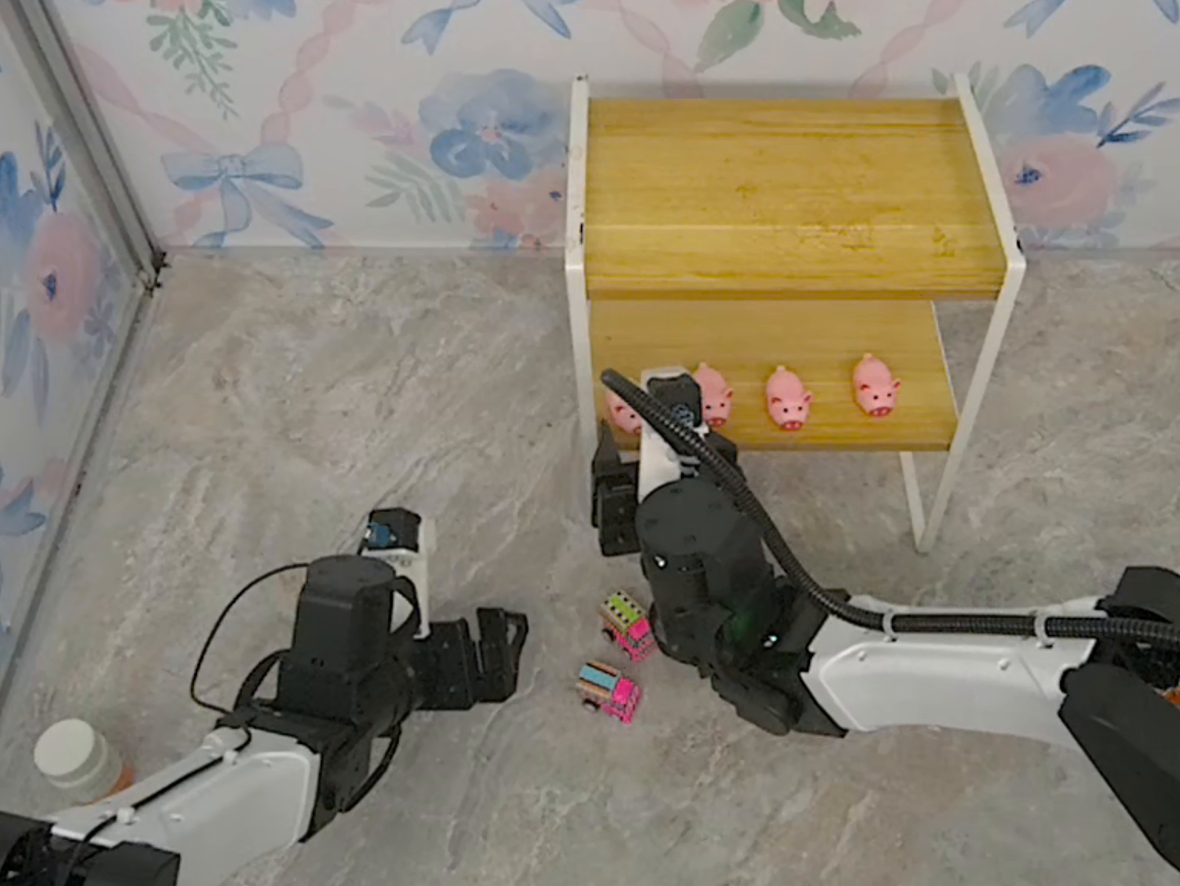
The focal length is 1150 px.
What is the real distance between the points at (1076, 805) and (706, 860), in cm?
28.4
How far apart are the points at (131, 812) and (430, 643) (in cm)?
33.1
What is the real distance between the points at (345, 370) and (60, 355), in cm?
26.8
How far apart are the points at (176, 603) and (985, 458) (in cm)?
73.0
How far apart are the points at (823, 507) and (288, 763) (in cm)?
55.0
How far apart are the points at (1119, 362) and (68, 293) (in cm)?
103.6
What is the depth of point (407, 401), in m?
1.108
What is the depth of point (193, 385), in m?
1.127
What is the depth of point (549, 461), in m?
1.064
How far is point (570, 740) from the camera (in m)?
0.902
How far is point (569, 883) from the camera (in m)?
0.837
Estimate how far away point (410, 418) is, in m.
1.097
